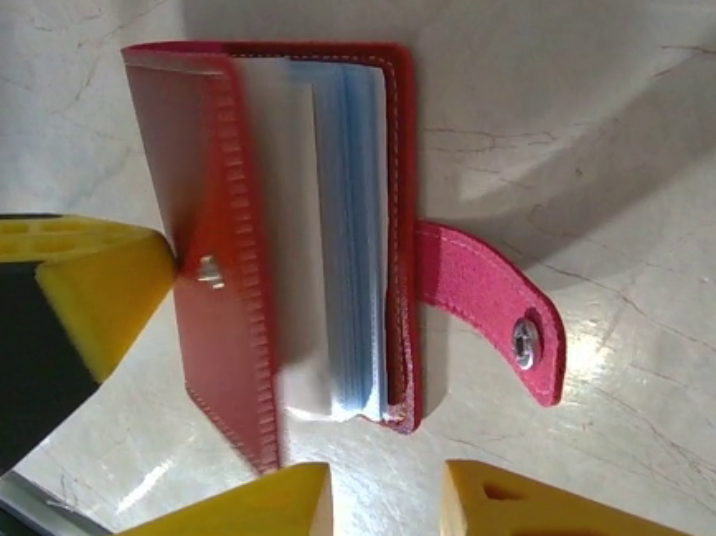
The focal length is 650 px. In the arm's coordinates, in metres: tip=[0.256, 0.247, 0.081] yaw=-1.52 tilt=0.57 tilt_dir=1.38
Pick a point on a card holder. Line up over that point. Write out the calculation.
Card holder: at (187, 86)
Where the gripper would land: (536, 330)
Gap right in the image ~ -0.072 m
Gap up in the image ~ 0.053 m
Image right, in the arm's axes = (cos(yaw), sin(yaw)) = (cos(-1.52), sin(-1.52)) = (0.051, -0.999)
Image up, in the arm's axes = (-sin(yaw), cos(yaw)) = (0.999, 0.051)
Move = gap right * image right + gap up * image up = -0.072 * (0.051, -0.999) + 0.053 * (0.999, 0.051) = (0.049, 0.075) m
Goal = tip + move = (0.256, 0.247) + (0.049, 0.075) = (0.305, 0.322) m
Length of the move = sqrt(0.049**2 + 0.075**2) = 0.090 m
Already lined up (within 0.02 m)? 0.090 >= 0.02, so no
